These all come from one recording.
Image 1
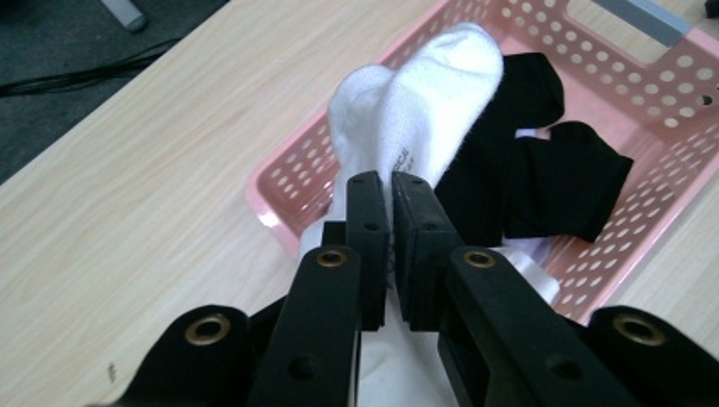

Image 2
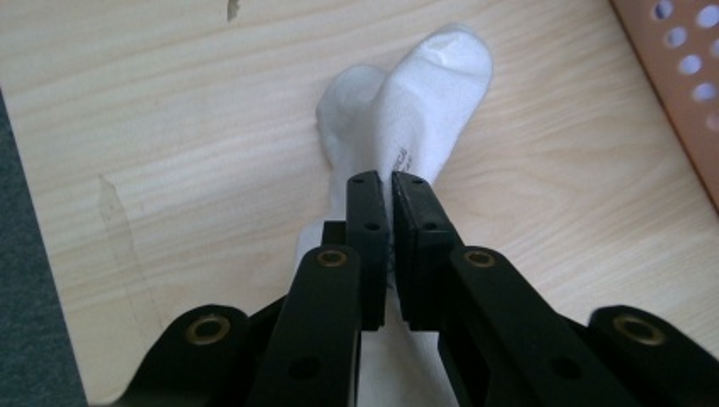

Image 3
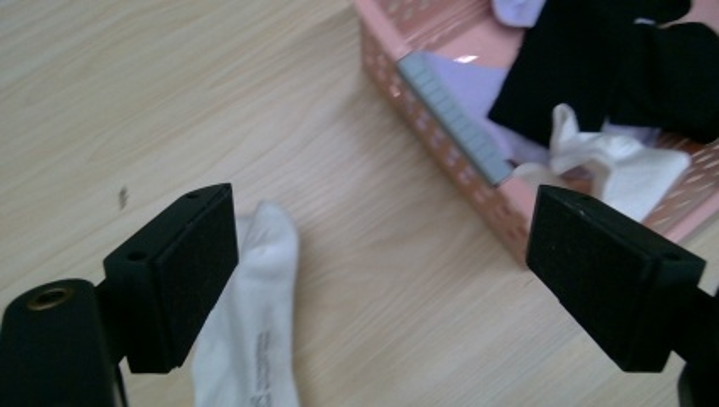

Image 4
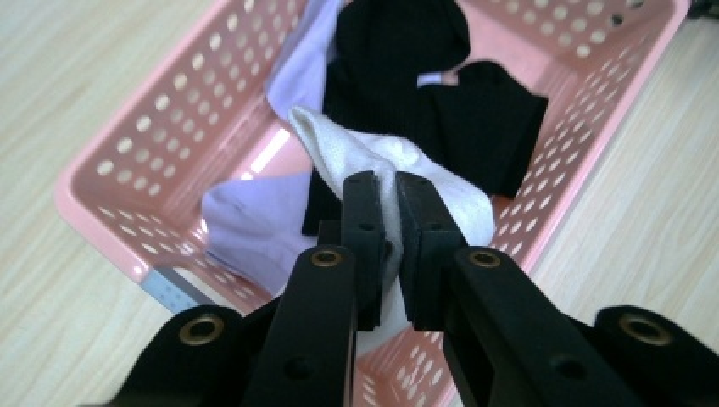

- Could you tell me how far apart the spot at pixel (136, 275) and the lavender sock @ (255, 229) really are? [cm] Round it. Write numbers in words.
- nine centimetres
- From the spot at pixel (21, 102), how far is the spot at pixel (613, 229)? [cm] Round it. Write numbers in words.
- forty-four centimetres
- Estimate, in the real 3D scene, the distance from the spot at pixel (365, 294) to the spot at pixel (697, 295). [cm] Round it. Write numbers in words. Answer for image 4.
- thirty centimetres
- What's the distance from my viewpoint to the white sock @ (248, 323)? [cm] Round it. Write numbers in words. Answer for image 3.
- twenty-three centimetres
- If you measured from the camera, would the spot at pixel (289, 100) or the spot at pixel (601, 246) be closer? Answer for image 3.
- the spot at pixel (601, 246)
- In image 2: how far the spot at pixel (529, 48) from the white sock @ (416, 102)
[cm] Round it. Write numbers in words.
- ten centimetres
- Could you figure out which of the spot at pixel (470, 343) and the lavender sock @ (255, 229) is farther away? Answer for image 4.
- the lavender sock @ (255, 229)
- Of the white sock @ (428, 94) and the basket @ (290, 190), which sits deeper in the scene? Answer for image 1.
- the basket
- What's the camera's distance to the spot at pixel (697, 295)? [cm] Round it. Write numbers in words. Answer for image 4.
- twenty-six centimetres
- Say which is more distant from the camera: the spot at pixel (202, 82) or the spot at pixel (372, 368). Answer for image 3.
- the spot at pixel (202, 82)
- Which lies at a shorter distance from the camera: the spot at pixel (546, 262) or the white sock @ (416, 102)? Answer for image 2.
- the white sock @ (416, 102)
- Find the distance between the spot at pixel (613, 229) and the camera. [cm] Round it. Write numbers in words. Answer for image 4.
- twenty-six centimetres
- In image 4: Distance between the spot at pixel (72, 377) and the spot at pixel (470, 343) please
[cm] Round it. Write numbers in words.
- twenty-eight centimetres
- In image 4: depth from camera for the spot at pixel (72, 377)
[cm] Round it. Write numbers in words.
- twenty-four centimetres
